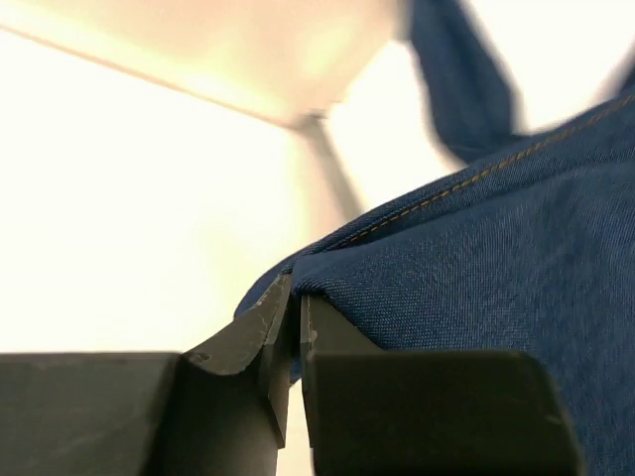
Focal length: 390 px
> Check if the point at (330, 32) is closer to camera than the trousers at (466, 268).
No.
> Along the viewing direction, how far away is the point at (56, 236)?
Around 31.6 centimeters.
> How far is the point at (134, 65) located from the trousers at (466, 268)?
Around 48.1 centimeters.
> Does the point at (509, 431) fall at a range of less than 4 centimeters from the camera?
Yes.
